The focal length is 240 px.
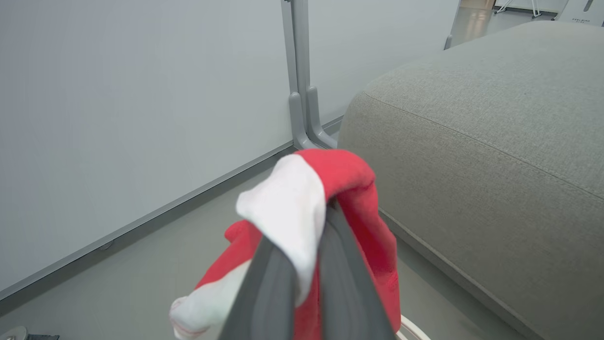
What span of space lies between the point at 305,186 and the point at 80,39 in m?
0.494

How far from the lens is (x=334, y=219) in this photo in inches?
2.97

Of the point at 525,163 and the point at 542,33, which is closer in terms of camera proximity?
the point at 525,163

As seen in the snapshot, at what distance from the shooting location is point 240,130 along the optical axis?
636mm

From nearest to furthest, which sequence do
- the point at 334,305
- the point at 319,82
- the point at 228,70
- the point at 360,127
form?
the point at 334,305
the point at 360,127
the point at 228,70
the point at 319,82

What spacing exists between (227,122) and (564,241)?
627mm

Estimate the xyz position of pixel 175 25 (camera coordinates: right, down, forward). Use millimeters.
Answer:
(-235, -269, 427)

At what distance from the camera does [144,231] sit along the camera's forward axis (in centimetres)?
62.8

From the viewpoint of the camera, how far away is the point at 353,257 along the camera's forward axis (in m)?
0.064

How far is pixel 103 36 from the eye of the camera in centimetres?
36.8

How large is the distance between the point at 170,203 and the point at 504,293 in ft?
2.254

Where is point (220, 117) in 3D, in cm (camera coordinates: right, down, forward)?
(-19.7, -12.9, 57.8)

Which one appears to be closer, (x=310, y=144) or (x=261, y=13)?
(x=261, y=13)

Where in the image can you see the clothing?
(349, 178)

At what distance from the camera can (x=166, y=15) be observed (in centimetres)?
41.0

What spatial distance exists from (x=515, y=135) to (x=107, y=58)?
2.085ft

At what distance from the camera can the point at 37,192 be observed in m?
0.406

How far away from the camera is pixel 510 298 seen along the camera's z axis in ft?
1.132

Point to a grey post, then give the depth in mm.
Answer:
(300, 90), 705 mm
